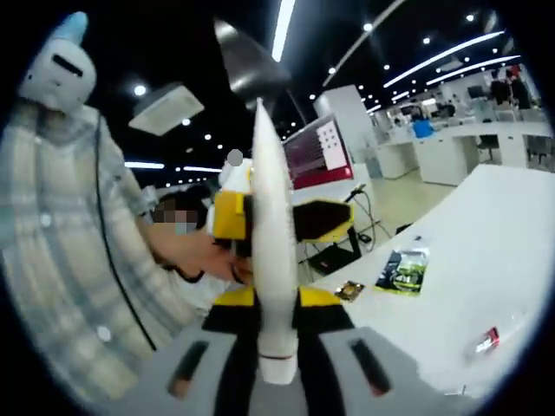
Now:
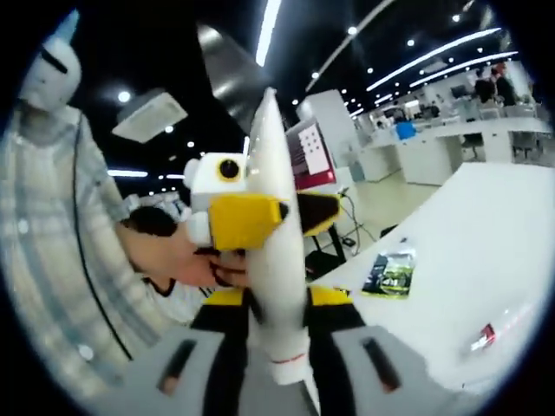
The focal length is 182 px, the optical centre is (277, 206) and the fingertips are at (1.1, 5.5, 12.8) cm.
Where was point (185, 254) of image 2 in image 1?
[205, 245]
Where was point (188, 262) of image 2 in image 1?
[209, 252]
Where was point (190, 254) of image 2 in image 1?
[209, 245]
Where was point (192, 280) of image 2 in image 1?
[215, 270]
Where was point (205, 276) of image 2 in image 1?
[224, 268]
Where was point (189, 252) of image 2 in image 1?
[208, 243]
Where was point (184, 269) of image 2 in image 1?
[206, 258]
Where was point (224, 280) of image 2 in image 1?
[238, 276]
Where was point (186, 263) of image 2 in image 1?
[207, 253]
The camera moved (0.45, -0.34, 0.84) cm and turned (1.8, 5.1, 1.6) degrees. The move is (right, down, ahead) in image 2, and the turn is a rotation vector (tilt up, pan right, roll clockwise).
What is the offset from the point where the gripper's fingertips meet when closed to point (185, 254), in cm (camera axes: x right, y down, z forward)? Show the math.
Same point in image 1: (205, 245)
Lens distortion: too large to triangulate
Estimated depth ≈ 18.4 cm
Right of the camera ≈ -10.6 cm
Down from the camera ≈ 5.5 cm
From the fingertips = (right, down, depth) - fingertips = (-10.6, 5.5, 18.4) - (1.1, 5.5, 12.8) = (-11.7, 0.0, 5.6) cm
Would closing now pinch that exact spot? no
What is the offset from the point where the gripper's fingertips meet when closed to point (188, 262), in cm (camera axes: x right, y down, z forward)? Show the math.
Same point in image 1: (209, 252)
Lens distortion: too large to triangulate
Estimated depth ≈ 18.7 cm
Right of the camera ≈ -10.4 cm
Down from the camera ≈ 6.5 cm
From the fingertips = (right, down, depth) - fingertips = (-10.4, 6.5, 18.7) - (1.1, 5.5, 12.8) = (-11.5, 1.0, 5.9) cm
Would closing now pinch that exact spot? no
